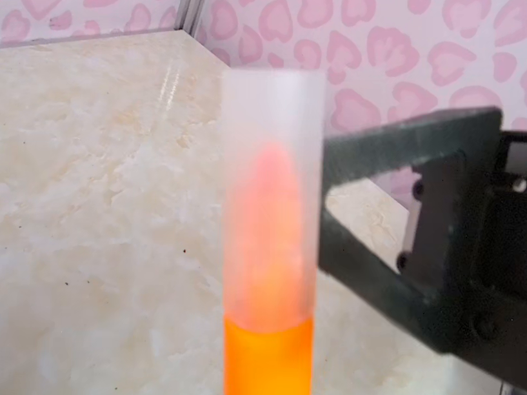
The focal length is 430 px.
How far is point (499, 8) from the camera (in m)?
0.592
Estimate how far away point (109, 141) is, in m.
0.520
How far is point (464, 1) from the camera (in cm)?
61.2
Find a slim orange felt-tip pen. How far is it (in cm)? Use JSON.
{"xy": [253, 283], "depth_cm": 6.4}
